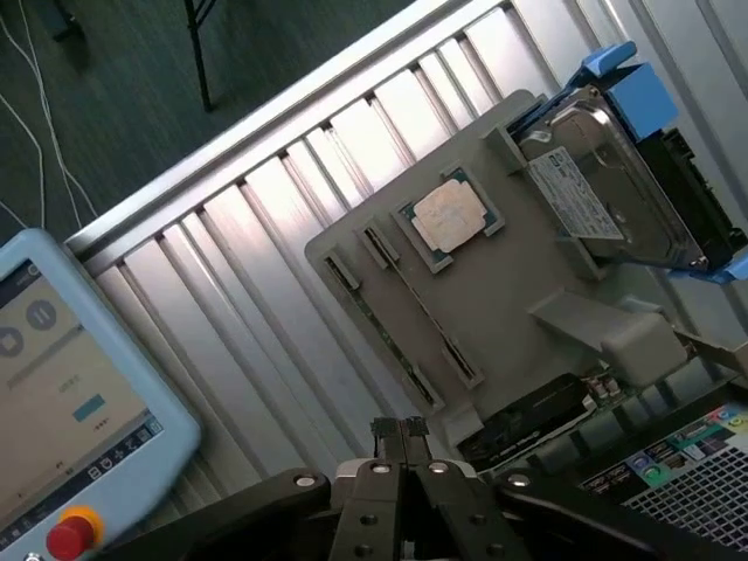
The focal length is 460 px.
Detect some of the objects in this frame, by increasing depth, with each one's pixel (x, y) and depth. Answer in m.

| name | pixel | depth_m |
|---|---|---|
| black plastic module | [667, 156] | 0.197 |
| hard disk drive | [645, 201] | 0.210 |
| black plastic module | [521, 424] | 0.304 |

